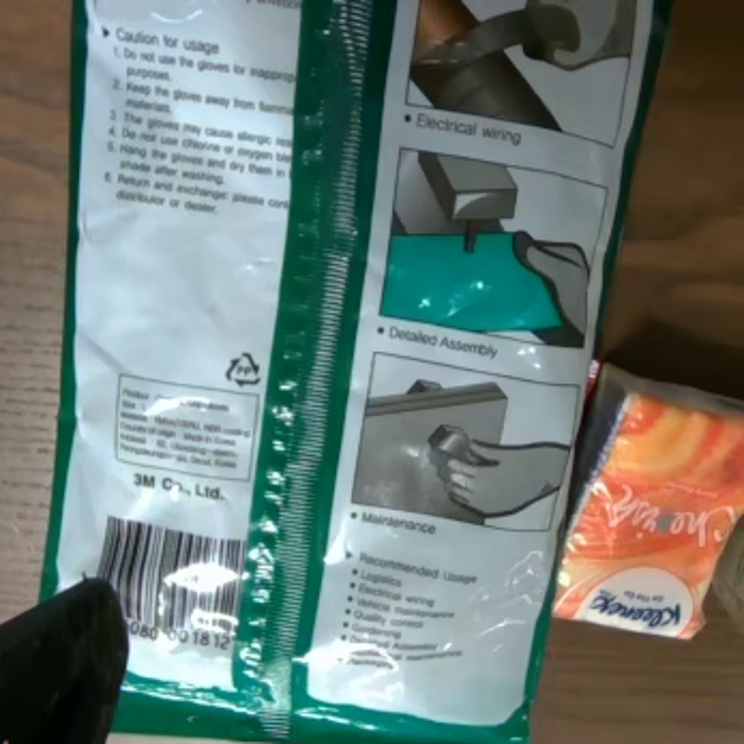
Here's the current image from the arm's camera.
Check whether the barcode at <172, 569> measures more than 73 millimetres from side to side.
No
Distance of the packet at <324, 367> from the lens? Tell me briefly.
The packet at <324, 367> lies at roughly 17.0 centimetres from the camera.
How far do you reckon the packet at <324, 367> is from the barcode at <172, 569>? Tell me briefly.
Straight-line distance, the packet at <324, 367> to the barcode at <172, 569>: 6.7 centimetres.
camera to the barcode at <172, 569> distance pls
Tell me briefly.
The camera sees the barcode at <172, 569> at a depth of 17.9 centimetres.
